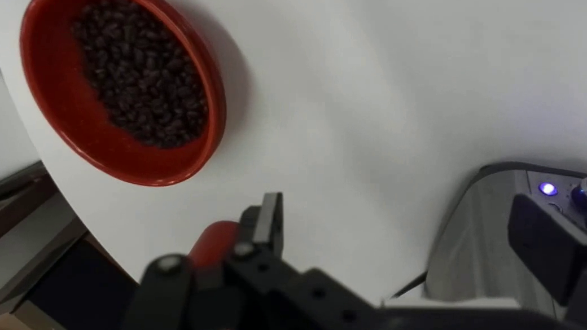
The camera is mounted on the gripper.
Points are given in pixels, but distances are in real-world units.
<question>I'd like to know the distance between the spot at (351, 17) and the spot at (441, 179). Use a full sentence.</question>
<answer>The real-world distance between the spot at (351, 17) and the spot at (441, 179) is approximately 163 mm.</answer>
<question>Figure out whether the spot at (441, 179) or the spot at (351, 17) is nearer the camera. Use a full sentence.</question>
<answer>Of the spot at (351, 17) and the spot at (441, 179), nearest the camera position is the spot at (351, 17).</answer>
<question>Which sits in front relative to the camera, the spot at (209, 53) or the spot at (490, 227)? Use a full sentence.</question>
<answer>Measured from the camera, the closer of the spot at (209, 53) and the spot at (490, 227) is the spot at (490, 227).</answer>
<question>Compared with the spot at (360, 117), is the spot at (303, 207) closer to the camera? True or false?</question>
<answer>False</answer>
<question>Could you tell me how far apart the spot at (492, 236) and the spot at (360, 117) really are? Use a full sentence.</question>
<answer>The 3D distance between the spot at (492, 236) and the spot at (360, 117) comes to 146 mm.</answer>
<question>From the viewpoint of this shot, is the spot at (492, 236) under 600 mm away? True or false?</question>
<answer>True</answer>
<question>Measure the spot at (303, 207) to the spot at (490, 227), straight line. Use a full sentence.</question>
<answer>A straight line from the spot at (303, 207) to the spot at (490, 227) would be 206 mm long.</answer>
